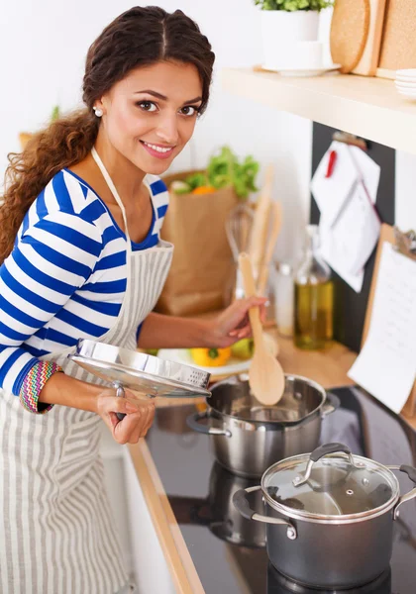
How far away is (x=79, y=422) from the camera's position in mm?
1286

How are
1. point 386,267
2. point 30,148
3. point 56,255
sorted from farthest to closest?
1. point 386,267
2. point 30,148
3. point 56,255

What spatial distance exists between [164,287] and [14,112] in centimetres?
56

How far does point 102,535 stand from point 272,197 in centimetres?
104

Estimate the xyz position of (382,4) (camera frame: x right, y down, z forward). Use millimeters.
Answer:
(257, -431, 1192)

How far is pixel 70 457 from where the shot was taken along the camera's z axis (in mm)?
1293

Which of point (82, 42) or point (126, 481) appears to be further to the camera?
point (82, 42)

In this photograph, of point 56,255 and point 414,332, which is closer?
point 56,255

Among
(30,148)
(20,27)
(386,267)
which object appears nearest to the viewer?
(30,148)

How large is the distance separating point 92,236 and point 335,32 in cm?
56

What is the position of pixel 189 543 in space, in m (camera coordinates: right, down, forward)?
(-0.03, 0.35, 1.17)

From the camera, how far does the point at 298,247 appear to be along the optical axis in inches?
82.6

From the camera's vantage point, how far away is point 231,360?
1.76 metres

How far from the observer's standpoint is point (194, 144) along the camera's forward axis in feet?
6.84

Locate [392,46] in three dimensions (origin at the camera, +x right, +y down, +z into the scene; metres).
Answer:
(0.27, -0.37, 1.19)

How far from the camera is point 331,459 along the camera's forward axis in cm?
110

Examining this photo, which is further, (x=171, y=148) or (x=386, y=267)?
(x=386, y=267)

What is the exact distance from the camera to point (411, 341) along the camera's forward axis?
57.5 inches

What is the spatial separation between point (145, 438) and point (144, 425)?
0.45m

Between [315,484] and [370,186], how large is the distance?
78cm

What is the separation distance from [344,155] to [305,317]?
366mm

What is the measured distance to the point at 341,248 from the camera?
1.77 meters

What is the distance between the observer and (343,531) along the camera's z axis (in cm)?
97
